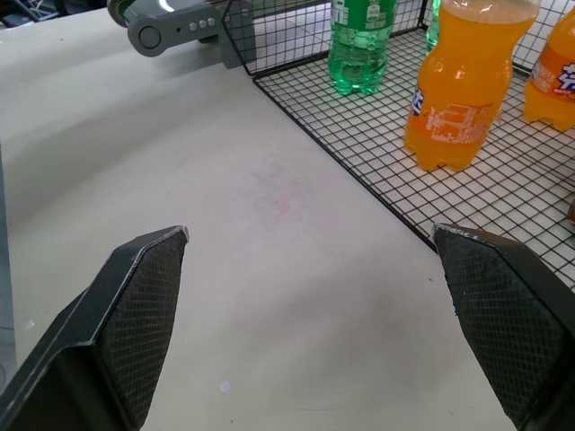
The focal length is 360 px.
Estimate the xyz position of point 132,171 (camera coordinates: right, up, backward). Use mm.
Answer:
(-133, 38, -309)

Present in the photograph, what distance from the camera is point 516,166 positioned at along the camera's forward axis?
29.6 cm

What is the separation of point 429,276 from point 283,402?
11.9 cm

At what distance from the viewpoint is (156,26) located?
36.1cm

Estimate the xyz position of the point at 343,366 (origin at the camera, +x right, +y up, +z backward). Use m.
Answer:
(0.032, -0.082, -0.189)

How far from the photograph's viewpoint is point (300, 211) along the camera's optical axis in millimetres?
270

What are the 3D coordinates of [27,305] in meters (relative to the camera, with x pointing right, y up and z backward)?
(-0.165, -0.059, -0.225)

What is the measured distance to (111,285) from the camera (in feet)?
0.21

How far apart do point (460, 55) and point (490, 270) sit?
0.20 metres

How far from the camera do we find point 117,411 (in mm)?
61

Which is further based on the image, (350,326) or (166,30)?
(166,30)

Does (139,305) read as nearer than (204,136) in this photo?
Yes

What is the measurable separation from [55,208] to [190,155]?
11.8cm

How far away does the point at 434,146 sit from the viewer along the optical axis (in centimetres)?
27.3

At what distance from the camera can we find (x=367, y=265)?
0.769ft

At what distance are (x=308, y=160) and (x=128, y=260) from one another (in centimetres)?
25.1

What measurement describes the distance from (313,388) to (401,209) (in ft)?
0.47

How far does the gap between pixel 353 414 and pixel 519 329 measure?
13.2 cm

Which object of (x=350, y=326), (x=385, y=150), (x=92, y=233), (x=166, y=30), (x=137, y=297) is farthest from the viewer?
(x=166, y=30)

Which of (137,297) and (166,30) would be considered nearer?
(137,297)

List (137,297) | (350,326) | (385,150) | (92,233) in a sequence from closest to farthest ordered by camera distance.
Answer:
(137,297) < (350,326) < (92,233) < (385,150)

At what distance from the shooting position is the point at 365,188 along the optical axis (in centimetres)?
28.5

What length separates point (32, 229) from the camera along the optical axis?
0.883 feet
